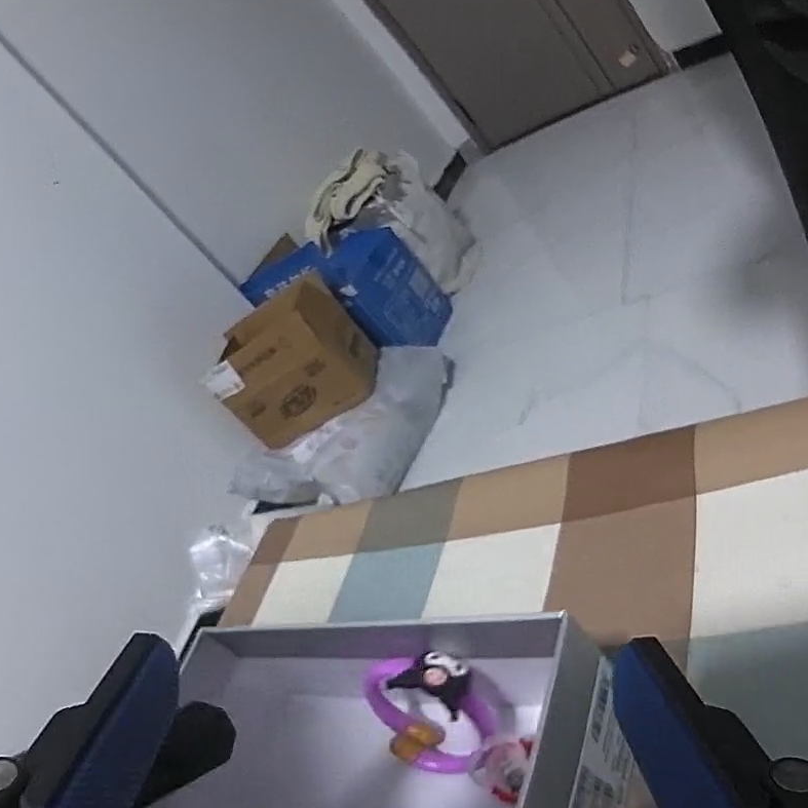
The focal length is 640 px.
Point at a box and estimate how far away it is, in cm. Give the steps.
Position in the image: (298, 361)
Edge pixels: (235, 415), (351, 320)
Span in pixels = √((351 − 235)² + (415 − 320)²) = 150 px
Actual span ≈ 29.1 cm
Depth = focal length × actual span / span in pixels = 640 × 29.1 / 150 = 124.2 cm
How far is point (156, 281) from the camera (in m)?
1.209
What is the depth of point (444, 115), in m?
2.243
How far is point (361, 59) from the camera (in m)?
1.989
